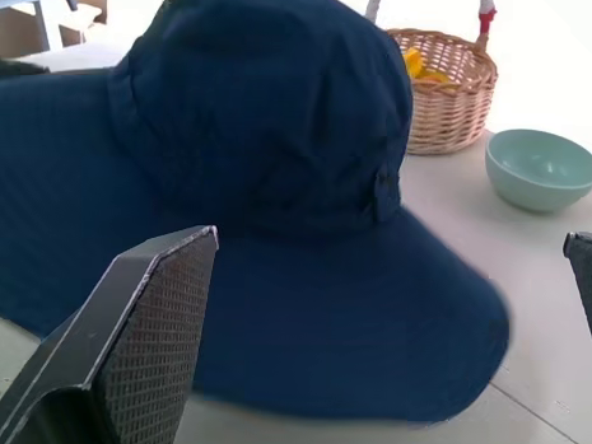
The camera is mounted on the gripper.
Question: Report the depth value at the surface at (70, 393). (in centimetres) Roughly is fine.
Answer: 6 cm

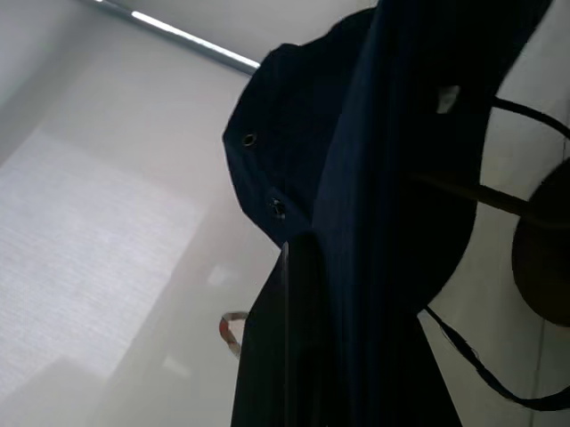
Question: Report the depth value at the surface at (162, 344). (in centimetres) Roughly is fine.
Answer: 62 cm

